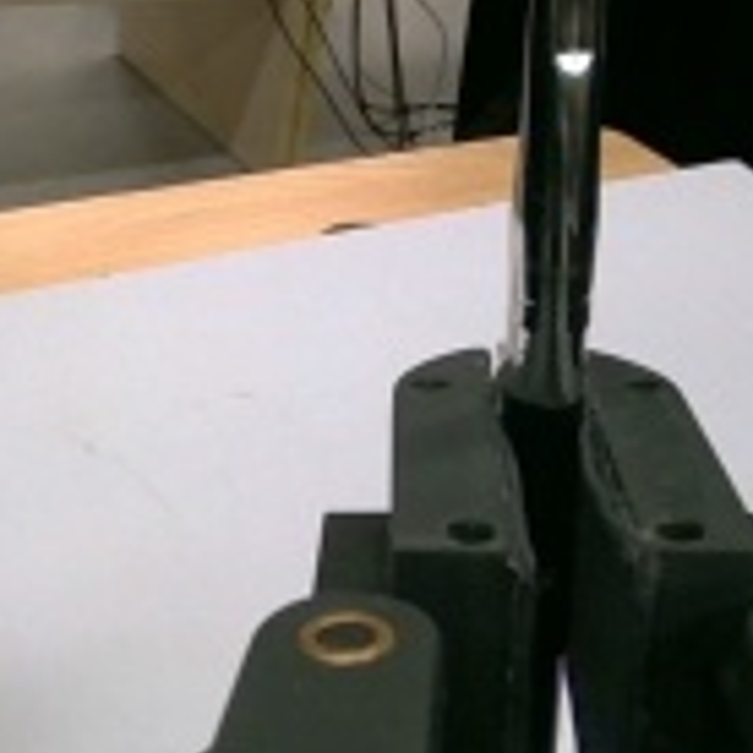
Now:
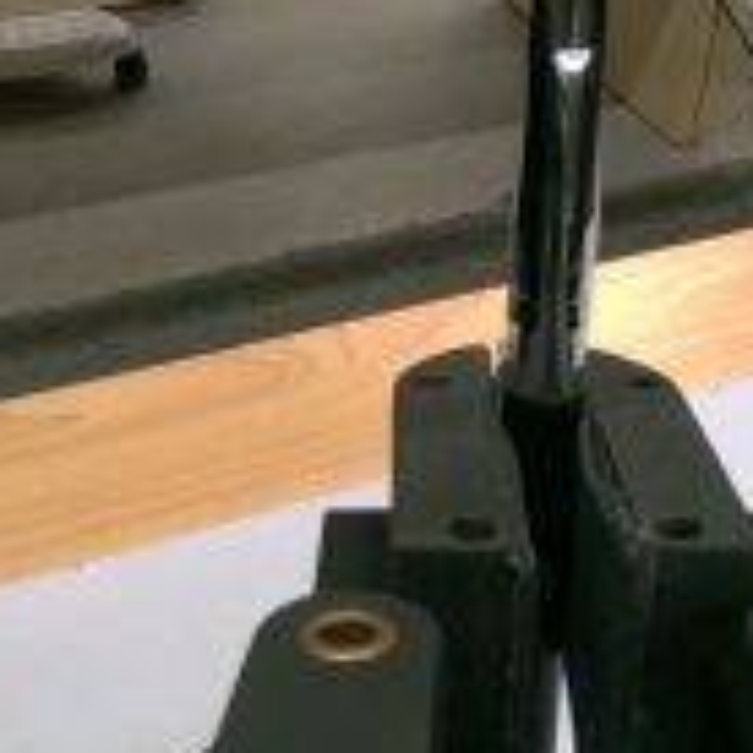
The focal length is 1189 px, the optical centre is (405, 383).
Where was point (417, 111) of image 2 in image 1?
[22, 153]
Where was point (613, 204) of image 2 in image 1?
hidden
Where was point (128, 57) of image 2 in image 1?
out of view
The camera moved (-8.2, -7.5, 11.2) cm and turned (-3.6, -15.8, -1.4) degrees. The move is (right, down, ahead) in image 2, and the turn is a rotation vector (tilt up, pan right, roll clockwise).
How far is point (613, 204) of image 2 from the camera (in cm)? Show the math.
Match in image 1: hidden, so can't triangulate
Depth ≈ 164.8 cm
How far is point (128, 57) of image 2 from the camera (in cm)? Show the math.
Match in image 1: out of view, so can't triangulate
Depth ≈ 180.3 cm
